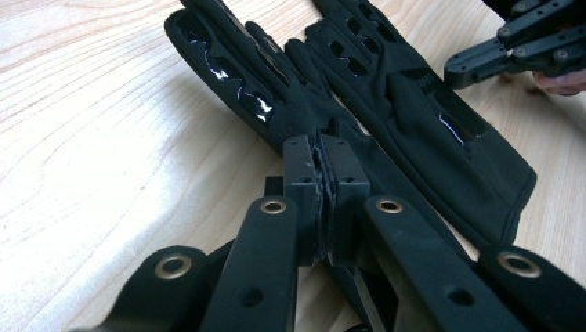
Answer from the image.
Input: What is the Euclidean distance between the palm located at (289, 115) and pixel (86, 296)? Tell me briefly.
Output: Just about 10.8 cm.
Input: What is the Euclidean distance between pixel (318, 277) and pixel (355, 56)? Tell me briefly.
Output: Just about 15.1 cm.
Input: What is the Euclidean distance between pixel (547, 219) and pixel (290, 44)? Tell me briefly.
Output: Just about 22.7 cm.
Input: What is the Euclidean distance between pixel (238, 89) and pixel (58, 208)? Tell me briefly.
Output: Just about 8.6 cm.
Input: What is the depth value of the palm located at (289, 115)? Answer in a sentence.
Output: It's roughly 14.1 cm from the lens.
